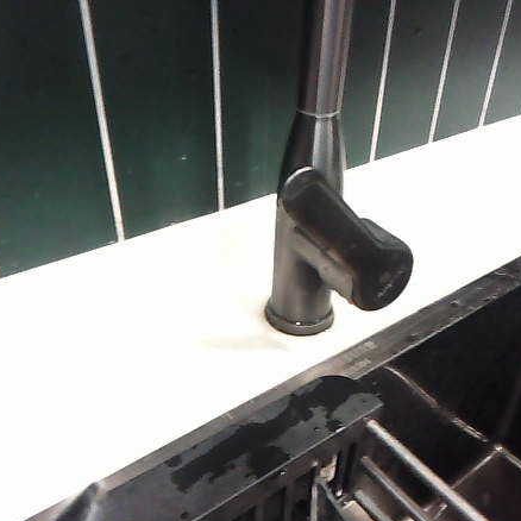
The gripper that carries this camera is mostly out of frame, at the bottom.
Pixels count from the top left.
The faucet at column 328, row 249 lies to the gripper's right.
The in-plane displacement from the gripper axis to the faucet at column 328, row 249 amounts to 41 millimetres right and 28 millimetres down.
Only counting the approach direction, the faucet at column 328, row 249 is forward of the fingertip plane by 166 millimetres.
